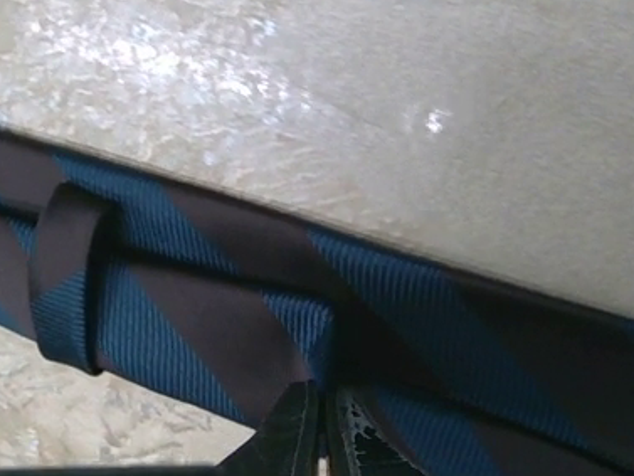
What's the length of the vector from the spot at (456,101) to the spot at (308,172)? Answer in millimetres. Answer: roughly 33 millimetres
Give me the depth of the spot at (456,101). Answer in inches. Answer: Around 4.9 inches.
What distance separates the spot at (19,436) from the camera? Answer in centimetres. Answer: Estimated at 23.3 centimetres.
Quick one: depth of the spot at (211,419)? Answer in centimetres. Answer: 19.1 centimetres or so.
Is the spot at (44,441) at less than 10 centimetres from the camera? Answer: no
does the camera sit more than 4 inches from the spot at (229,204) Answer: yes
